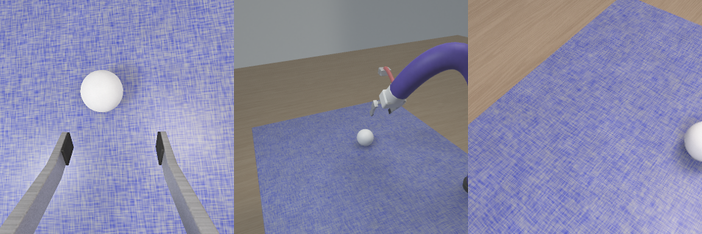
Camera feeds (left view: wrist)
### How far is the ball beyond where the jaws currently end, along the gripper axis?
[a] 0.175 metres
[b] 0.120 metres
b

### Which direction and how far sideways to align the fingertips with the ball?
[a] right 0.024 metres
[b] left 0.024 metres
b

